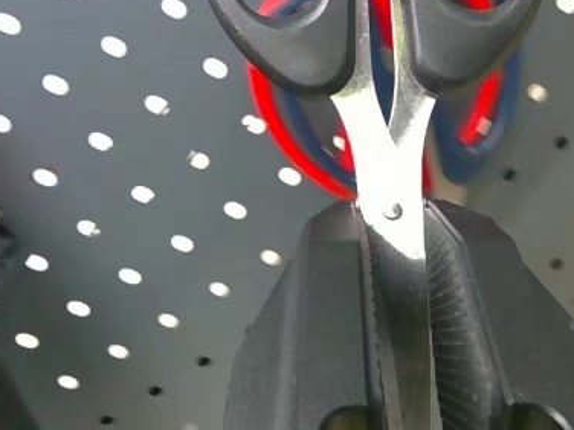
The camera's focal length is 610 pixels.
Point to a can, then give the depth in cm. If something is missing from the image, reply 'skip'.
skip
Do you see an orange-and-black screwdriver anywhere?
No
what depth is pixel (483, 302) at
6.8 centimetres
From this vantage point, how far off is the small black-handled scissors at (390, 163)? If something is missing from the image, reply 'skip'.
9.7 centimetres
From this vantage point, how far off is pixel (251, 226)?
22.5 centimetres
